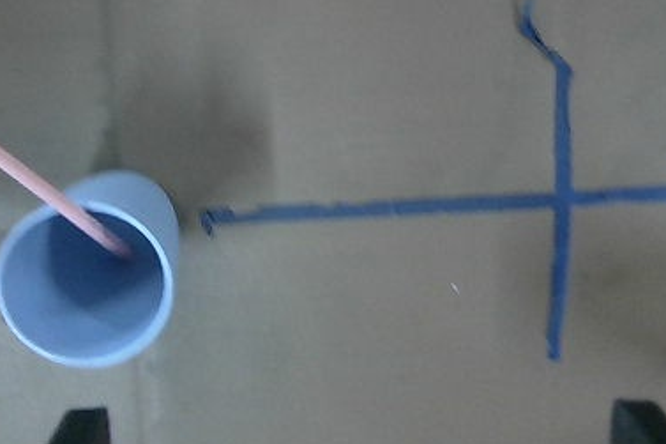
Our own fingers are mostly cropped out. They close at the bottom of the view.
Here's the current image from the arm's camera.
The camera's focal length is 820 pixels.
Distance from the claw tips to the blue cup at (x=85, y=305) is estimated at 29 cm.
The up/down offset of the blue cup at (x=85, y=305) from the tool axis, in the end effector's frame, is 6 cm down.
